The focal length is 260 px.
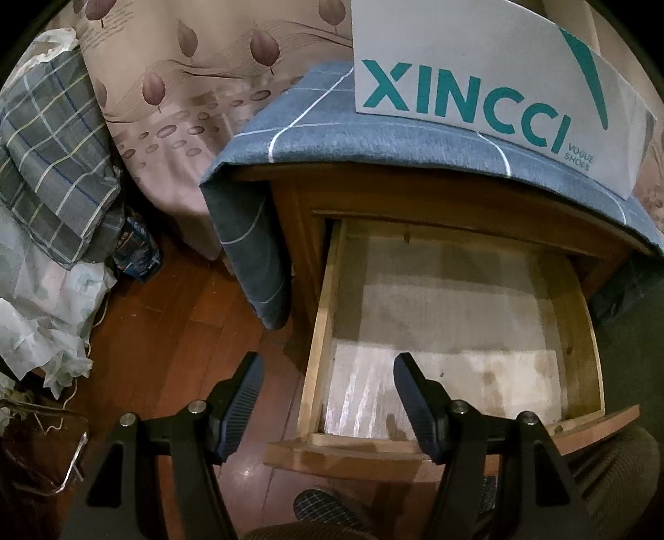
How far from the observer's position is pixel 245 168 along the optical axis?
0.151m

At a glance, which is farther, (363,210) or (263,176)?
(363,210)

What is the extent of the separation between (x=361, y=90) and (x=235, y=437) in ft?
0.671

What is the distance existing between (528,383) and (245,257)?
1.224 ft

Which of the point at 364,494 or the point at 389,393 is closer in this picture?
the point at 389,393

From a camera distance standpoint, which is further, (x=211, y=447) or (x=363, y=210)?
(x=363, y=210)

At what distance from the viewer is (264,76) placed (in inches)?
14.50

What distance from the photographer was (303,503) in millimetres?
337

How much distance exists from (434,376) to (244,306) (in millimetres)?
513

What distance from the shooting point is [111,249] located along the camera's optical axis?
1.833 ft

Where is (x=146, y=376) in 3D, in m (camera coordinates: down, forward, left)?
(0.251, 0.536, 0.499)

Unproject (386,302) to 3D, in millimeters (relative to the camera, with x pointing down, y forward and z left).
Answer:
(22, 323, -76)

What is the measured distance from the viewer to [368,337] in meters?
0.298

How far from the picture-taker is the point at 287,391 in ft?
1.692

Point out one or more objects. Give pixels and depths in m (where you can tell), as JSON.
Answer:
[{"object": "leaf-patterned curtain", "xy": [174, 75]}, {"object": "wooden floor", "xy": [174, 332], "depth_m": 0.610}]

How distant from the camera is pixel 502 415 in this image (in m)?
0.225

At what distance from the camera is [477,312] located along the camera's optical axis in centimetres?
30.2

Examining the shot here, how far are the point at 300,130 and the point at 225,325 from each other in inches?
22.95
